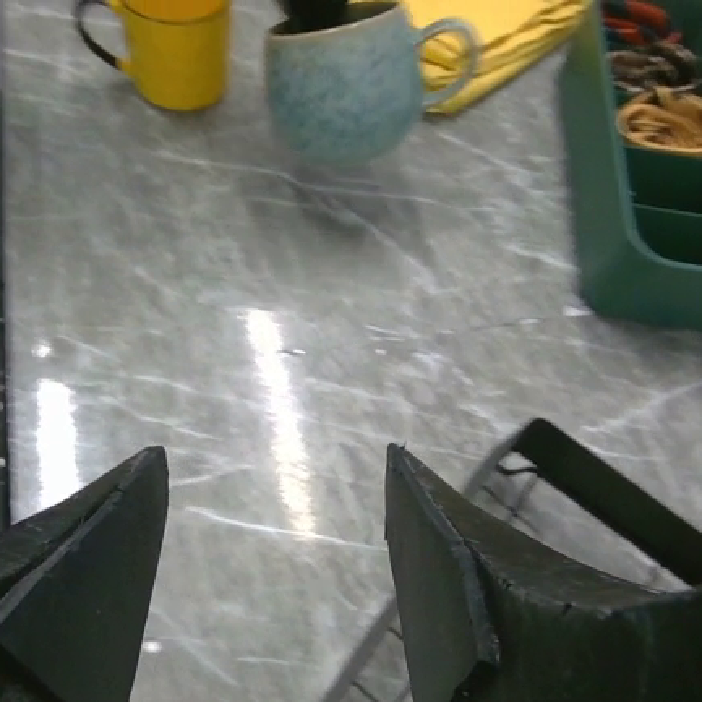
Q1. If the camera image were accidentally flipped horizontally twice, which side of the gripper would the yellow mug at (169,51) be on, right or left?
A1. left

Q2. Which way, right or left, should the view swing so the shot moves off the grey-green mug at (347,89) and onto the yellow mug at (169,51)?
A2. left

